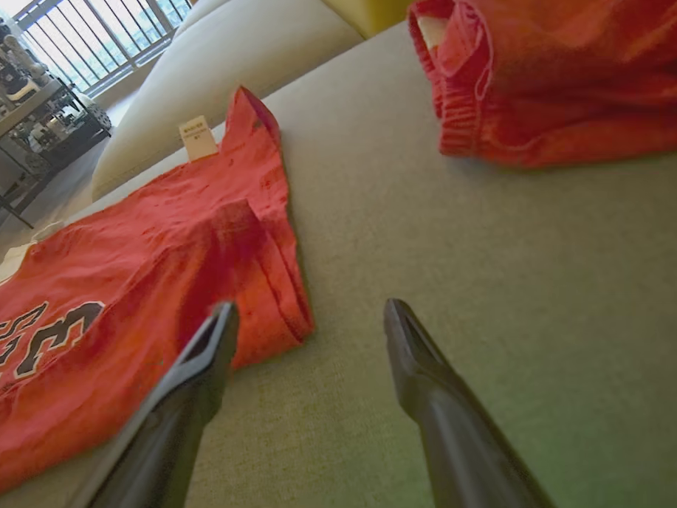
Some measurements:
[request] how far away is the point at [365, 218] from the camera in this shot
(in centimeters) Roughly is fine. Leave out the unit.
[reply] 20
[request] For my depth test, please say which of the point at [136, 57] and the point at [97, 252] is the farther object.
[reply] point at [136, 57]
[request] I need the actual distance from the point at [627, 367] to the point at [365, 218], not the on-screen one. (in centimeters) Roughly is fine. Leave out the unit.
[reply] 12
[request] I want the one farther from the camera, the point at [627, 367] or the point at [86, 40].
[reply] point at [86, 40]
